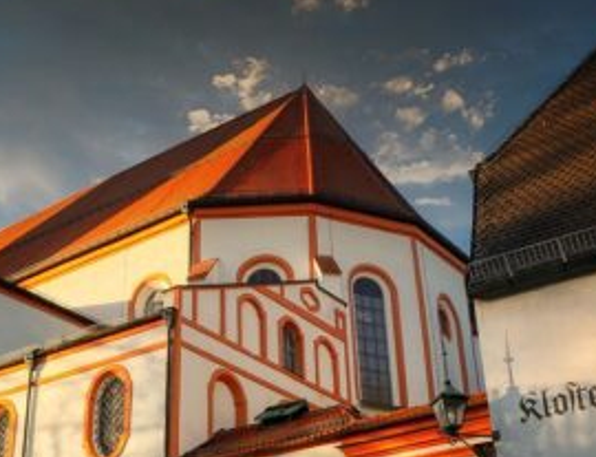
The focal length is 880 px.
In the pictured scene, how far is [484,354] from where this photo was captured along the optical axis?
11.2 metres

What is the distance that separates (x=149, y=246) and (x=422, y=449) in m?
13.3

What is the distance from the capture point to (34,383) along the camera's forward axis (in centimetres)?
1921

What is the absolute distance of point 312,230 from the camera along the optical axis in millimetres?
24507

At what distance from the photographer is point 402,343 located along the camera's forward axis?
24557 millimetres

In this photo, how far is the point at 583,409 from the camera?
33.3ft

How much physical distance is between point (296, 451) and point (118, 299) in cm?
1108

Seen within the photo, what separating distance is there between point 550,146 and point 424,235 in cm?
1353

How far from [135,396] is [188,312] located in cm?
219

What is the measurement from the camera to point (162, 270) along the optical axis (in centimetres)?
2437

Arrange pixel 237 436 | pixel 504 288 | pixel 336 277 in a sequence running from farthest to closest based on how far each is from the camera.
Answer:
pixel 336 277
pixel 237 436
pixel 504 288

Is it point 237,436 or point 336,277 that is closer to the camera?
point 237,436

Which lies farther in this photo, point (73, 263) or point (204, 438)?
point (73, 263)

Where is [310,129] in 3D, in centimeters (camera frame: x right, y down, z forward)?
(33, -314, 2889)

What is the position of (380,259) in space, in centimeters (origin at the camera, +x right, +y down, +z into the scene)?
(228, 91, 2526)

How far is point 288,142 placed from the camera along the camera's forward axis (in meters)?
28.0

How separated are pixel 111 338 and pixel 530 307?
405 inches

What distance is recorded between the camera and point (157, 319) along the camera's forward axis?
1803 centimetres

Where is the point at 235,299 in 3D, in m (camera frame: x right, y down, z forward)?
(-1.47, 1.65, 20.28)

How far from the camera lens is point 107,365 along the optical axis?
18348mm

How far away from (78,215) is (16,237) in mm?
4005

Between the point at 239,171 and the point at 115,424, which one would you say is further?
the point at 239,171

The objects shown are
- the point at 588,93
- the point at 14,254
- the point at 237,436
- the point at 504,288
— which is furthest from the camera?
the point at 14,254
